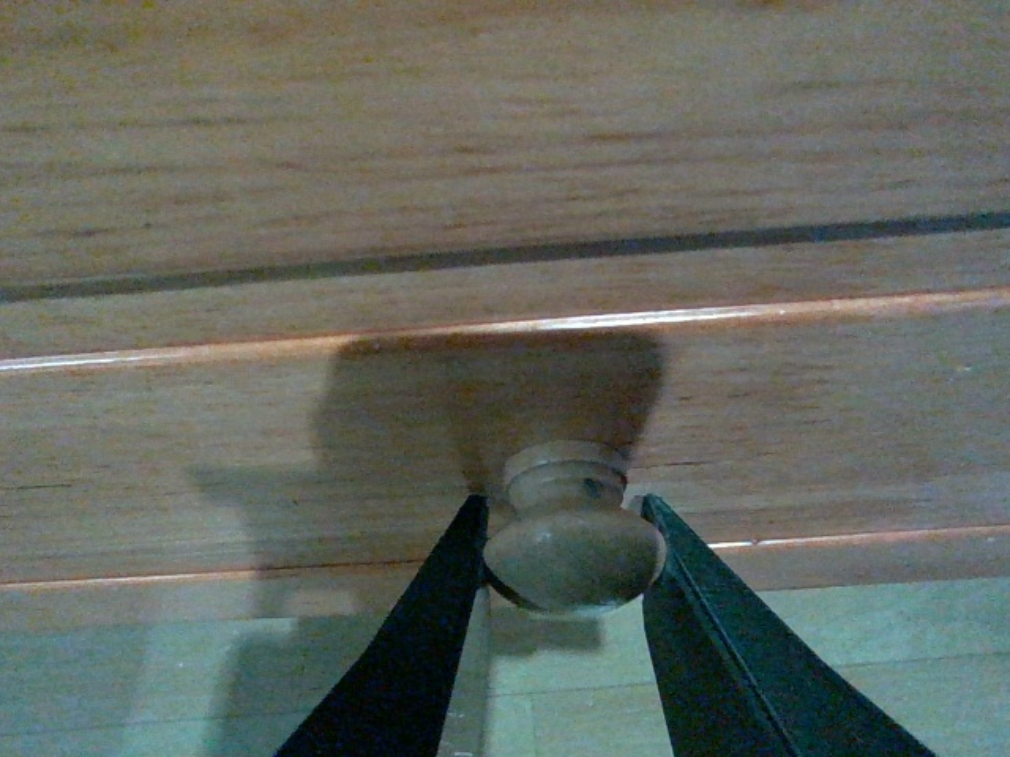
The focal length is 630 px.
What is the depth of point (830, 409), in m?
0.081
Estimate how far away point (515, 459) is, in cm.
8.8
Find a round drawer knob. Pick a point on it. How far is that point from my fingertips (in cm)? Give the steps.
Where the fingertips would meet: at (559, 520), depth ≈ 10.2 cm
Round drawer knob: at (573, 546), depth ≈ 7.8 cm
Forward = object depth - fingertip depth = 7.8 - 10.2 = -2.4 cm
Right of the fingertips ≈ 0.0 cm
Down from the fingertips ≈ -0.2 cm
Distance = √(forward² + right² + down²) = √((-2.4)² + 0.0² + (-0.2)²) = 2.4 cm
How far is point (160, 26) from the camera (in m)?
0.049
